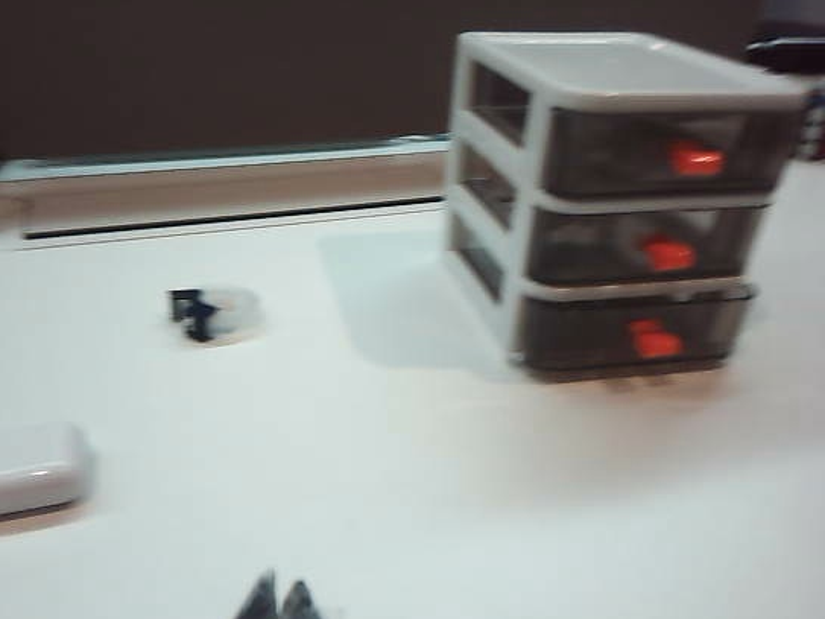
longest side of the drawer at pixel 651,330	12 cm
